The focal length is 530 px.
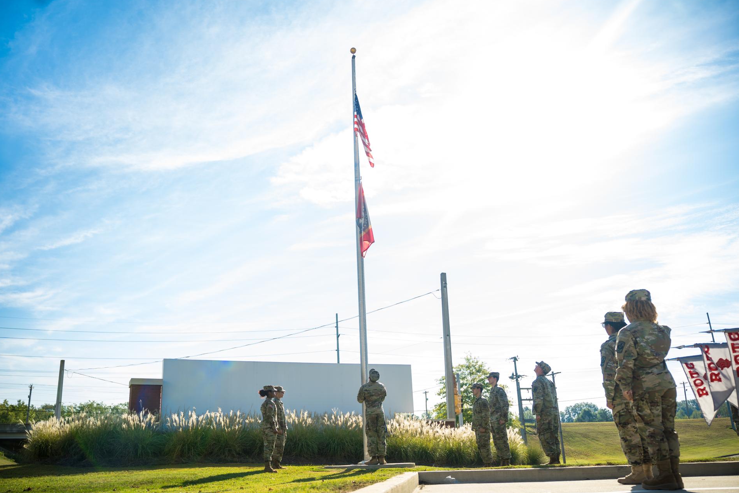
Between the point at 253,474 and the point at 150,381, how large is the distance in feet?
44.8

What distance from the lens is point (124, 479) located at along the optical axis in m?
9.76

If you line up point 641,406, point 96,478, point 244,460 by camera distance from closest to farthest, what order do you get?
point 641,406
point 96,478
point 244,460

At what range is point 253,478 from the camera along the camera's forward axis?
888 cm

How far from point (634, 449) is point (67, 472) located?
1116 cm

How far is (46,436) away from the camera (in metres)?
14.4

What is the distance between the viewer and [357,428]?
1544cm

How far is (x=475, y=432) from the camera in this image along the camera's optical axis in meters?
12.1

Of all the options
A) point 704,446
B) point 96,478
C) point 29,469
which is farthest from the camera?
point 704,446

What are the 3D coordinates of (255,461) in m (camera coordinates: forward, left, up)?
(14.57, 3.13, -5.92)

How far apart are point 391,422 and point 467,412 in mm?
40339

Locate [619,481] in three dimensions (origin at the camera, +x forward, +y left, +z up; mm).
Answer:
(6276, -2982, -2803)

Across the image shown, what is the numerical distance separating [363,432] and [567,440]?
4905cm

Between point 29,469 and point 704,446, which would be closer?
point 29,469

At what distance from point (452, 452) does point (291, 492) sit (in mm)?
8464

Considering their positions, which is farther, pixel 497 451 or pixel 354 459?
pixel 354 459

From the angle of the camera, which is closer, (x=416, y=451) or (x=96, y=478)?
(x=96, y=478)

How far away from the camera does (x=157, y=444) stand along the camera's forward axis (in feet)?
46.8

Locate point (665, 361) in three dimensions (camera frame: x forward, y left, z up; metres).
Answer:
(5.76, -3.24, -1.26)

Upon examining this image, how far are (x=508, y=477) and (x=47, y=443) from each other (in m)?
12.6

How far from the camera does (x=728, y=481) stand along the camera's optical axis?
20.5 feet

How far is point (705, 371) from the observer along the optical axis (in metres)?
11.5

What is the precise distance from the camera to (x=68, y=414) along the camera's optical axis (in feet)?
59.4
